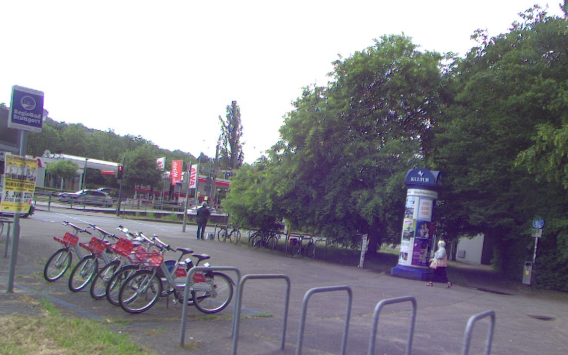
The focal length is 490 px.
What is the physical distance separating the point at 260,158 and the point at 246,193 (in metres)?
6.26

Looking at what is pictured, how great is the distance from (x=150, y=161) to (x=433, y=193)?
4999 cm

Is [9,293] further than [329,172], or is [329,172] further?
[329,172]

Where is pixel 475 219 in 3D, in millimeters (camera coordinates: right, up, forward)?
(7624, -1549, 18789)

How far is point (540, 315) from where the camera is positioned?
442 inches

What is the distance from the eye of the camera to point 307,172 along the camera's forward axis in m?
21.9

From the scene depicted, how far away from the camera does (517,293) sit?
17359 mm

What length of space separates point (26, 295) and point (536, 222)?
17.3 m

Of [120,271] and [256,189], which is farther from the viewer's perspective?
[256,189]

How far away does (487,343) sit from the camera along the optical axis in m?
6.82

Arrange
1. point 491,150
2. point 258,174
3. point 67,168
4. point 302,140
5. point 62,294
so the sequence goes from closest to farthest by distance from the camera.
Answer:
point 62,294
point 302,140
point 491,150
point 258,174
point 67,168

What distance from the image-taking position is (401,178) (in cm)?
1962

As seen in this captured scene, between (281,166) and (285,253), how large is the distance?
4.04m

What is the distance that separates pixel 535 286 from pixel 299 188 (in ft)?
34.7

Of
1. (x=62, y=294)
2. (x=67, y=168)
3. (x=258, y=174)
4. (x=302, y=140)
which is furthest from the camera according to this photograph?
(x=67, y=168)

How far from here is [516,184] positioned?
64.2ft

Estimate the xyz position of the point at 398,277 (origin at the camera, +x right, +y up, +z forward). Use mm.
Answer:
(4370, -3645, 18148)

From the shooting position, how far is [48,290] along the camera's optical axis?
8.55m

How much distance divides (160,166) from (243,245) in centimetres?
5092

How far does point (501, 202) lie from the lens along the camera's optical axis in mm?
22097

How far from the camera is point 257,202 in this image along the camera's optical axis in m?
21.7

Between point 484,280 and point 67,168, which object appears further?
point 67,168

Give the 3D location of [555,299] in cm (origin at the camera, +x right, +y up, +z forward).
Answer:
(997, -424, 1675)
